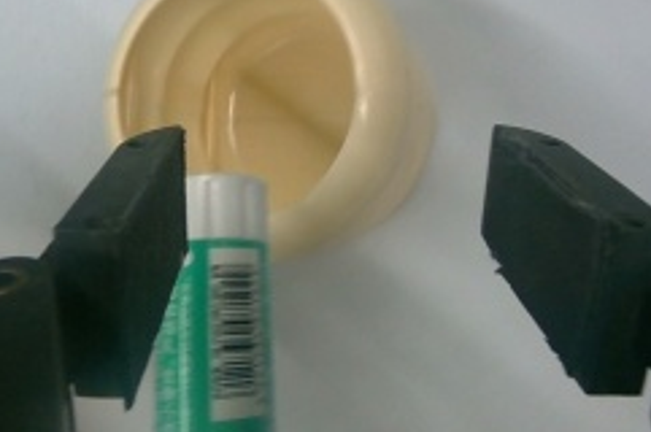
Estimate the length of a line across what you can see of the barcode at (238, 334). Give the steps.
Real size ≈ 1.2 cm
Endpoints: (212, 334), (263, 334)
Apparent size = 263 − 212 = 51 px
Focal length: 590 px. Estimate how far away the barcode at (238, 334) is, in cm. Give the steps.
Distance = focal length × real size ÷ apparent size = 590 × 1.2 ÷ 51 = 13.9 cm
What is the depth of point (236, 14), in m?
0.230
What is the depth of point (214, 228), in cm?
13.5
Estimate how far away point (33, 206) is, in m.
0.312
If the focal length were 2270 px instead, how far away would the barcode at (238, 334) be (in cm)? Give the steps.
Distance = focal length × real size ÷ apparent size = 2270 × 1.2 ÷ 51 = 53.4 cm
